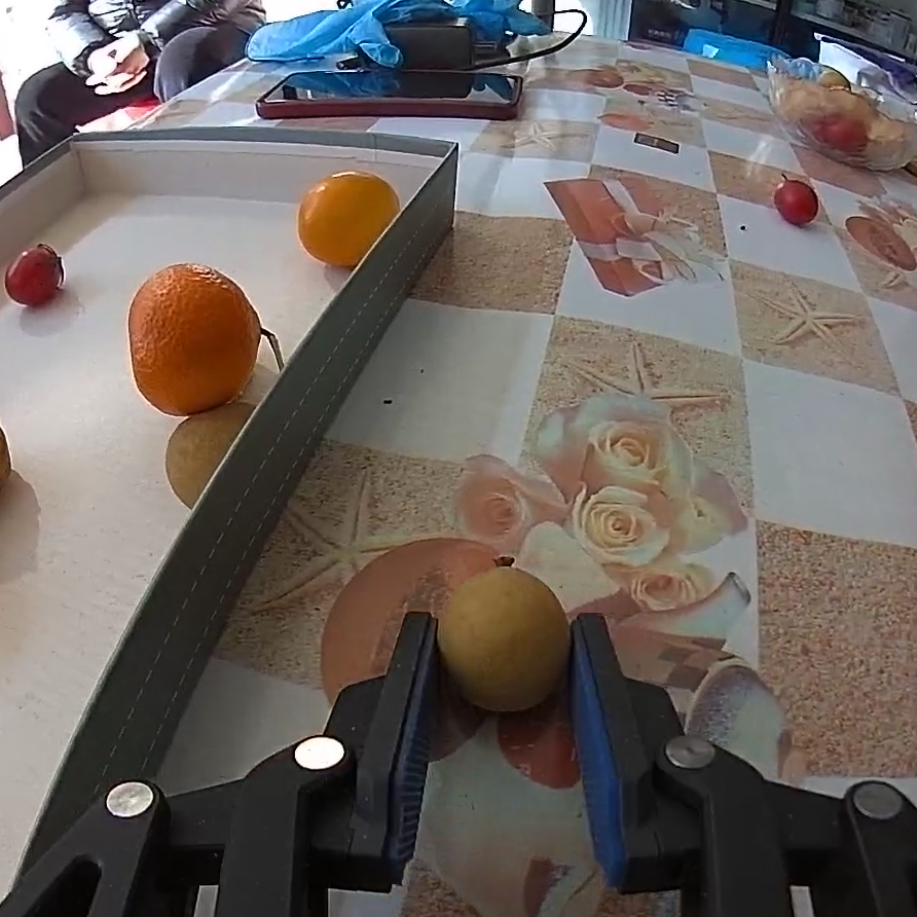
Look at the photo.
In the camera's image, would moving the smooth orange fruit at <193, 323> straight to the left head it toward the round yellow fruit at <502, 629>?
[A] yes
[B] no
B
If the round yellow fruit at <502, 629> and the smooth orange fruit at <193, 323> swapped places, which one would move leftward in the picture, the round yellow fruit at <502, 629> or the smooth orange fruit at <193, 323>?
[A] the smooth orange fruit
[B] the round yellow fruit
B
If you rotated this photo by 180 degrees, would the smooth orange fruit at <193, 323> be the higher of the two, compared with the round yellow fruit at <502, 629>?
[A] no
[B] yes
A
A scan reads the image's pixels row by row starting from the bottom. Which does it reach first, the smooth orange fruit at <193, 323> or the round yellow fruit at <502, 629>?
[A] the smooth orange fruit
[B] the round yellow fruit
B
